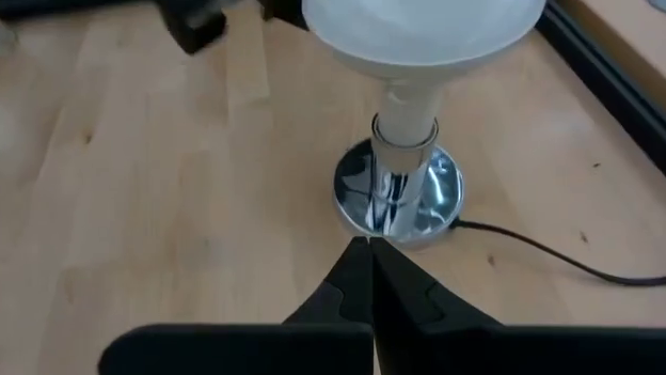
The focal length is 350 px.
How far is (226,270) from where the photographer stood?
24.9 cm

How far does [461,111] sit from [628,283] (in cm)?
17.9

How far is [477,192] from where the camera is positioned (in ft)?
0.892

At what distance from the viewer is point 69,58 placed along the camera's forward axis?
39.8 cm

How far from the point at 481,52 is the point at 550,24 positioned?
12.49 inches

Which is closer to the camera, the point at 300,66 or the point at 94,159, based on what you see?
the point at 94,159

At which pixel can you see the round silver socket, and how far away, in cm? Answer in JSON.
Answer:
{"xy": [398, 189], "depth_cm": 23.5}

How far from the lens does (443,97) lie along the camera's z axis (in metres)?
0.330

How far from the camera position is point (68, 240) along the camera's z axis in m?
0.270

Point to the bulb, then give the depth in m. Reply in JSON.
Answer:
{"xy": [423, 40], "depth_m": 0.123}

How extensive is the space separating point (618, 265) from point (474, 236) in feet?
0.311

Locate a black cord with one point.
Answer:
(567,259)

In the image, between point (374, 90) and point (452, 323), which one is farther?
point (374, 90)

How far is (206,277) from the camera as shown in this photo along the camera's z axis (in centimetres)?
24.8

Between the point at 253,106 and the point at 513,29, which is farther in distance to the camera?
the point at 253,106

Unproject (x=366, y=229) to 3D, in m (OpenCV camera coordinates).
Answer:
(0.024, 0.029, 0.246)

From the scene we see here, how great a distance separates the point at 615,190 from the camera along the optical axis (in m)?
0.264

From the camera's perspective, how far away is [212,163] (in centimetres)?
30.2

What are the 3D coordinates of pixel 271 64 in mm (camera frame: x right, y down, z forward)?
(-65, -129, 369)

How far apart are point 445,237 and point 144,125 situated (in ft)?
0.950
